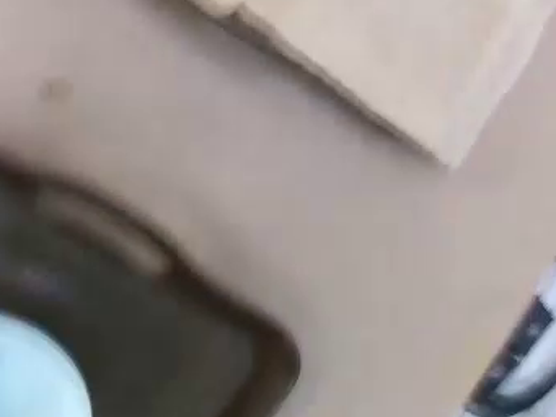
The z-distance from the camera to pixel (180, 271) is 33 cm.
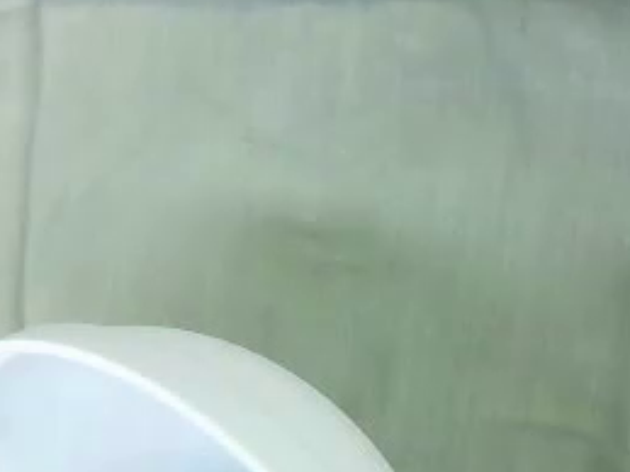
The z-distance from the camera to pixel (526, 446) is 21 cm.
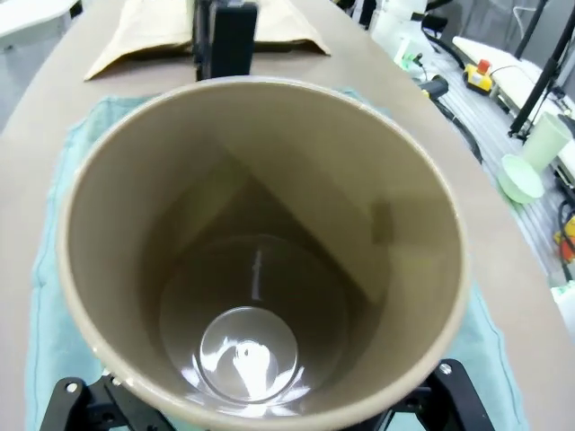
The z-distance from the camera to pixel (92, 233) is 8 cm.
